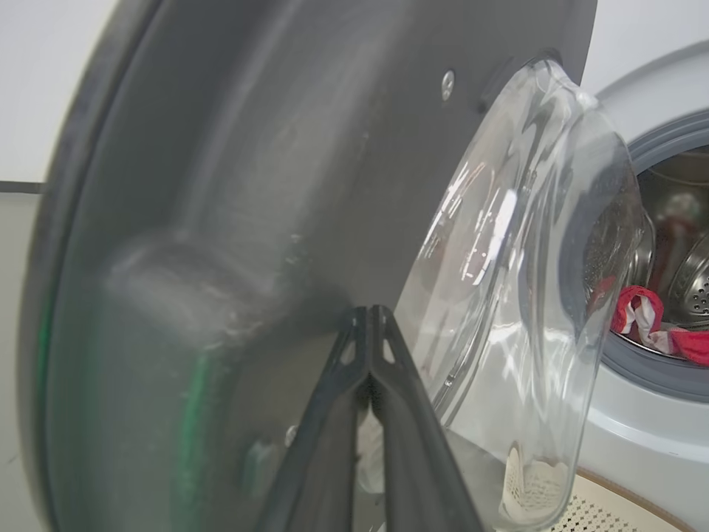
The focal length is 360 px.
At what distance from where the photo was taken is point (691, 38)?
31.9cm

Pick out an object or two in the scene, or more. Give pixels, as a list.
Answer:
- glass bowl (532, 259)
- washing machine door (227, 185)

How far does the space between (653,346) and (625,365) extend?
0.091 m

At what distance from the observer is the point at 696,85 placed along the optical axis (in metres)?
0.339

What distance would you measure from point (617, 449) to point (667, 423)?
7.6 cm

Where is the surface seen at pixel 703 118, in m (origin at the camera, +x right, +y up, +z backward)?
(0.354, 0.151, -0.344)

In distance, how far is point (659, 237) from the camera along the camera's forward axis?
2.230 feet

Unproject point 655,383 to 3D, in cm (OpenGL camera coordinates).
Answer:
(39.8, -15.5, -44.1)

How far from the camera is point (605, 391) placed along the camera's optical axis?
0.481m

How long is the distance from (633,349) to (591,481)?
210 millimetres

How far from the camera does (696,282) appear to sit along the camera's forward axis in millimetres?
655

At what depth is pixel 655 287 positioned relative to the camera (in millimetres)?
699

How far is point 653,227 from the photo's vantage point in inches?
26.62

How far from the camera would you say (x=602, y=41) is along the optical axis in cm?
36.0

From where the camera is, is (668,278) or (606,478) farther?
(668,278)

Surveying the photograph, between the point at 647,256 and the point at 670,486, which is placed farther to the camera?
the point at 647,256

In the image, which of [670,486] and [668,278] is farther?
[668,278]

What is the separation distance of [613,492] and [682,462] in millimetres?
109
